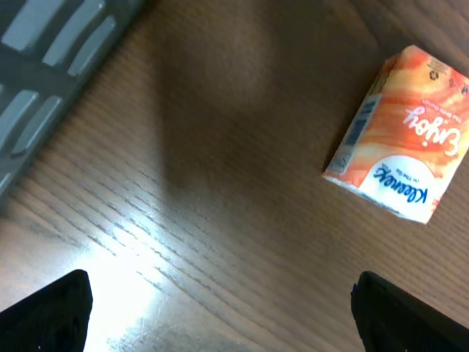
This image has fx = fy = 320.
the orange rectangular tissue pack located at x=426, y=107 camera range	0.15m
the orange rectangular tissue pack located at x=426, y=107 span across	0.06m
